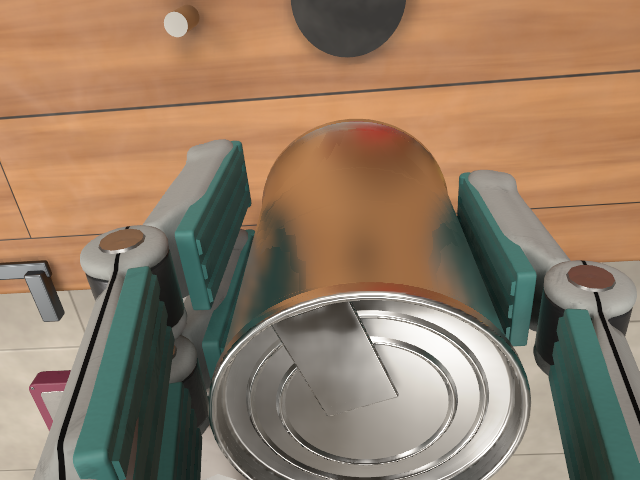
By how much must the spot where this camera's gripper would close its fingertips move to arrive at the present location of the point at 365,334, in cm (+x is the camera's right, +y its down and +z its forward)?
(-0.1, 1.5, -4.4)

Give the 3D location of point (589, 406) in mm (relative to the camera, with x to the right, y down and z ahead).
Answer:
(37, 23, 74)

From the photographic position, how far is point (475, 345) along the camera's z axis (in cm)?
9.2

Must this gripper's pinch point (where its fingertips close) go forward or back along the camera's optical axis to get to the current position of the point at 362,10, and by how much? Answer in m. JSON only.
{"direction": "forward", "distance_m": 0.339}

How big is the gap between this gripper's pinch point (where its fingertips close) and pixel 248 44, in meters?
0.421

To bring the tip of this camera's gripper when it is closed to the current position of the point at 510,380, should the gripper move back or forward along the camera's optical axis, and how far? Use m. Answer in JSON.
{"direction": "back", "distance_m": 0.036}

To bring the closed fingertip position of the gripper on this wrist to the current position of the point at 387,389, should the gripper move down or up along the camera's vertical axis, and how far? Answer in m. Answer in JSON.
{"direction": "down", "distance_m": 0.026}

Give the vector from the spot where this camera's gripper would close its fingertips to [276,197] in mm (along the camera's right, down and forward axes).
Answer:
(-20, -11, 1)

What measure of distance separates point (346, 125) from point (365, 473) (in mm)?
91

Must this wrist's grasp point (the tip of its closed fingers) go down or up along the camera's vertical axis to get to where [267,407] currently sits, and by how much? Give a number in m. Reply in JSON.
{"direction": "down", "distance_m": 0.031}

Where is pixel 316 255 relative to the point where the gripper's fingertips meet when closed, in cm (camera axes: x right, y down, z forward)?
(-1.0, 0.2, -3.6)

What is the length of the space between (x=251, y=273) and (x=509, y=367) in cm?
5.2

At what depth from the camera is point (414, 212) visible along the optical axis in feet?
0.363

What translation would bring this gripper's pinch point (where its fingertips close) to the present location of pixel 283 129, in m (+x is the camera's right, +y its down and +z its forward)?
(-0.046, -0.112, 0.413)

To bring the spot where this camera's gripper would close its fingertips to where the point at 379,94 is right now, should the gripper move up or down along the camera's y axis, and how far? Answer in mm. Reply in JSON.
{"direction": "up", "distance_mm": 142}

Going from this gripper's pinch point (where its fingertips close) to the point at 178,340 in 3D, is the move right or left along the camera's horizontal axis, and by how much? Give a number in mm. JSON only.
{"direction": "left", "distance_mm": 38}

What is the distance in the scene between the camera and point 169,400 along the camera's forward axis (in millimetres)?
97

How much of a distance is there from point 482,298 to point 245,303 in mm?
43

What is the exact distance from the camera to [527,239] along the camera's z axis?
108 millimetres

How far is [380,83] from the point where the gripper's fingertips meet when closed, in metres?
0.418
